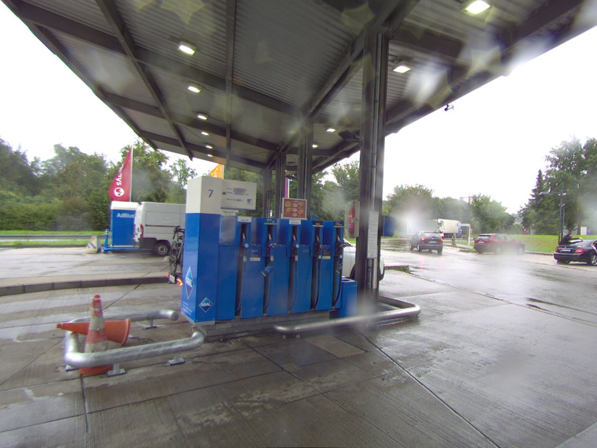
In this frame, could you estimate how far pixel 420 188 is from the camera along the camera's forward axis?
78.2 m

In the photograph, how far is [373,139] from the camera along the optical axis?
640cm

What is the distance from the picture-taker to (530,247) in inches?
1308

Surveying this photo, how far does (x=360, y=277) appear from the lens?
6.44 metres

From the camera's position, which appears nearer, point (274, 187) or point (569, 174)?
point (274, 187)

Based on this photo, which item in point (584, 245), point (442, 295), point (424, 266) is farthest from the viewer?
point (584, 245)

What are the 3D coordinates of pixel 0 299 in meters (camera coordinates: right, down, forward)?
(-5.46, 1.33, 6.85)

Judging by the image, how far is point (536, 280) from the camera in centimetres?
1076

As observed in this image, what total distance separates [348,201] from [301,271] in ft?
5.73

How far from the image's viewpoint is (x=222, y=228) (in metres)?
5.13

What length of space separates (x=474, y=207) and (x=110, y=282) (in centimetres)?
8022

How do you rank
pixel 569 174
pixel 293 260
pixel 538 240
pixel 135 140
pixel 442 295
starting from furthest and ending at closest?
pixel 569 174, pixel 135 140, pixel 538 240, pixel 442 295, pixel 293 260

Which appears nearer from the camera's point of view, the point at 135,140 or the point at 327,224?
the point at 327,224

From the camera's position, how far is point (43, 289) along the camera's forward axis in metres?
7.64

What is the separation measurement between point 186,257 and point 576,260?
23001mm

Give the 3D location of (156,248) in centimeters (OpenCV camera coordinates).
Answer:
(-661, 111, 1724)

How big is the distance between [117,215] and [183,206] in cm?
1584

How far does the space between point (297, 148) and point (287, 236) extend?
24.0 feet

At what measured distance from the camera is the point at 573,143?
4835 centimetres

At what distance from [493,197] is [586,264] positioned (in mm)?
65026

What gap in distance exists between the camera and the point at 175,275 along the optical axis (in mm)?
4603

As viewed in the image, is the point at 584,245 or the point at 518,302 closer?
the point at 518,302

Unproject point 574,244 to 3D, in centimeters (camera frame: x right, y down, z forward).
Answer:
(1502, 108, 1967)
